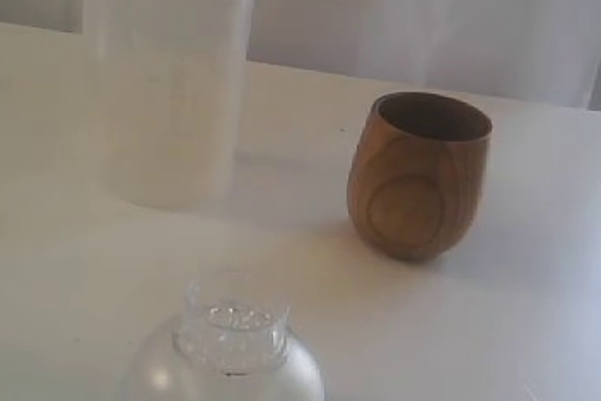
In reality, the wooden cup is 7.1 cm wide.
From the lens, the wooden cup is about 43.9 cm away.
